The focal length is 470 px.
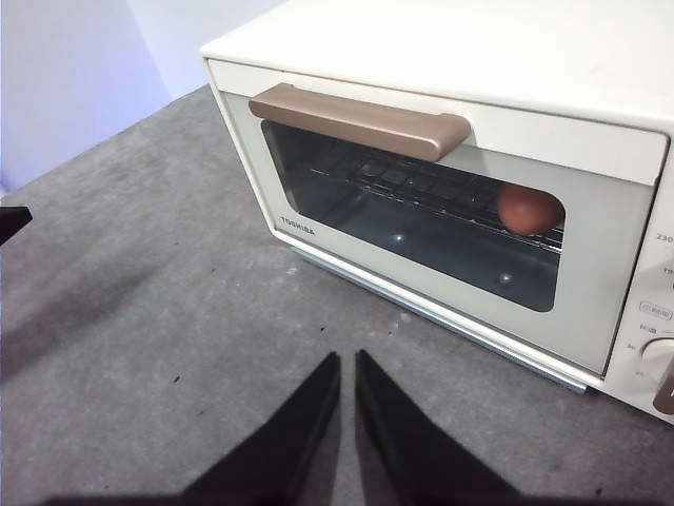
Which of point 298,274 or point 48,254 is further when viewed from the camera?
point 48,254

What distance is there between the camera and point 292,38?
1.014 feet

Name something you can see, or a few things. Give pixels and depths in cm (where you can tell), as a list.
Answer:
- egg (528, 211)
- oven door (421, 279): 34.0 cm

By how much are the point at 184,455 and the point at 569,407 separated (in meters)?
0.259

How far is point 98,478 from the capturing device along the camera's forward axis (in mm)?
330

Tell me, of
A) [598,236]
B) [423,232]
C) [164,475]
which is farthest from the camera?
[423,232]

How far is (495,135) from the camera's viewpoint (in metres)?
0.217

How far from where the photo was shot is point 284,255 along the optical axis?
0.466 metres

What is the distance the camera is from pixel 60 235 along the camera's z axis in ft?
1.865

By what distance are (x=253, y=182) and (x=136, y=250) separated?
0.623 feet

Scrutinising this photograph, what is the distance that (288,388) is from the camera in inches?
13.96

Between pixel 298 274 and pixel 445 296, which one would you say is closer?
pixel 445 296

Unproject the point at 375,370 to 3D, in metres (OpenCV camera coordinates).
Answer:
(0.007, 0.027, 0.109)

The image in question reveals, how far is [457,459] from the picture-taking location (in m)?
0.073

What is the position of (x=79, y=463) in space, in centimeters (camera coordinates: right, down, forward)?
(-19.1, 15.2, 34.1)

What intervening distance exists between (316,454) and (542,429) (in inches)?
10.37

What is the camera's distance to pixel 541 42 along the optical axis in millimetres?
233

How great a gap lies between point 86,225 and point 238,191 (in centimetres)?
18.8
